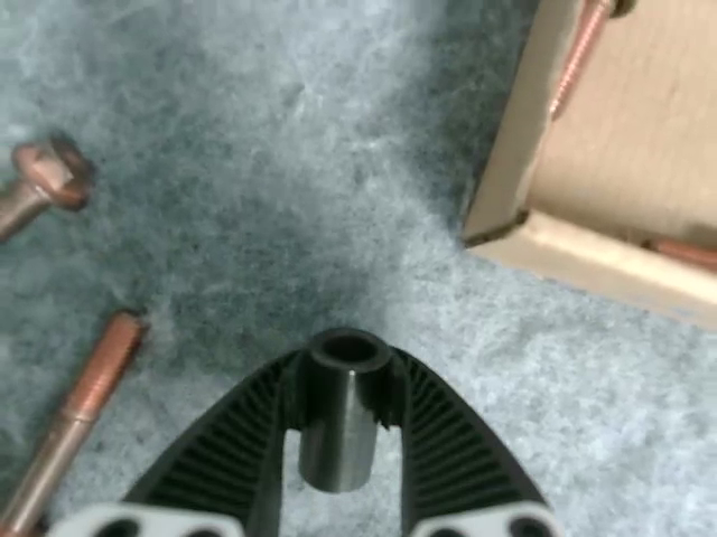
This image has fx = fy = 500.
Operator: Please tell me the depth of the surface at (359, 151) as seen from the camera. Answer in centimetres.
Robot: Approximately 13.2 cm
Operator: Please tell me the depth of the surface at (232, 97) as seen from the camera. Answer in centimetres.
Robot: Approximately 13.3 cm
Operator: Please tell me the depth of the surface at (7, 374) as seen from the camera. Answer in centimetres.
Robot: Approximately 13.5 cm
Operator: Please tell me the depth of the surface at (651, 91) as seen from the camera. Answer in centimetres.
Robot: Approximately 13.1 cm
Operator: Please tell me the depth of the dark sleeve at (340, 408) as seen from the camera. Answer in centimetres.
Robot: Approximately 10.5 cm
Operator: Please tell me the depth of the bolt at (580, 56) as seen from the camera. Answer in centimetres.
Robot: Approximately 12.2 cm
